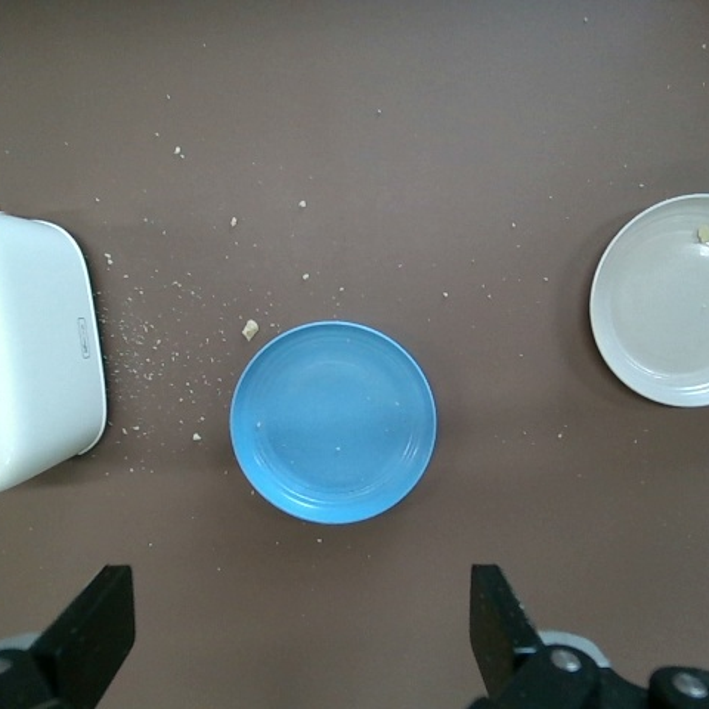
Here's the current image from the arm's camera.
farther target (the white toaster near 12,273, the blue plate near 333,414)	blue plate
